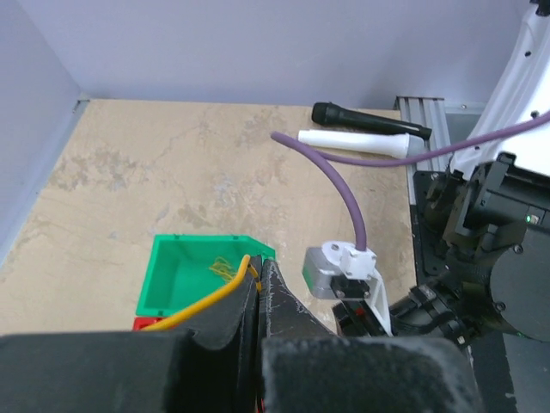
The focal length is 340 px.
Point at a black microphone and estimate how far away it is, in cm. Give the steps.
Position in the image: (329, 114)
Opposite edges: (312, 111), (431, 129)
Size in pixels = sqrt((431 - 312)^2 + (129 - 111)^2) = 120 px
True size: about 23.2 cm
Distance = focal length * true size / size in pixels = 340 * 23.2 / 120 = 65.7 cm
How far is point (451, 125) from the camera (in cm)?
67.4
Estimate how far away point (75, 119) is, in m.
0.750
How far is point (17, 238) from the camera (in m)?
0.602
